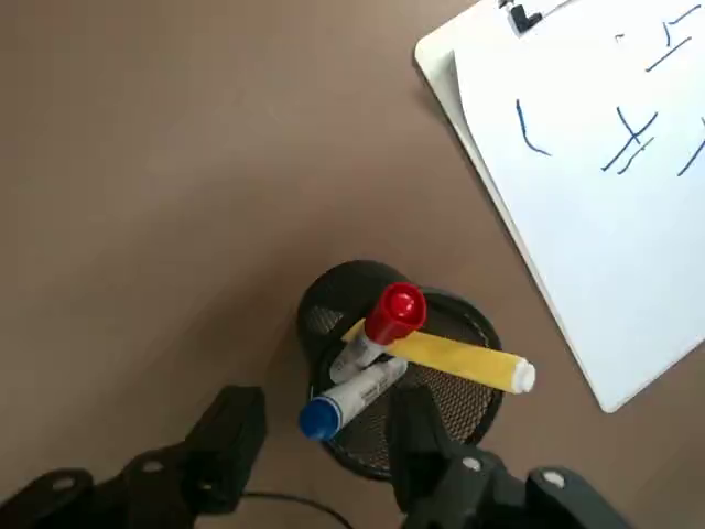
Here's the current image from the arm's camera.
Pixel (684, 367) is 0.00 meters above the table.
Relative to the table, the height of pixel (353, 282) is 0.02 meters.
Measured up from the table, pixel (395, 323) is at 0.13 meters.
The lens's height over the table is 0.26 meters.
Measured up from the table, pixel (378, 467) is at 0.09 meters.
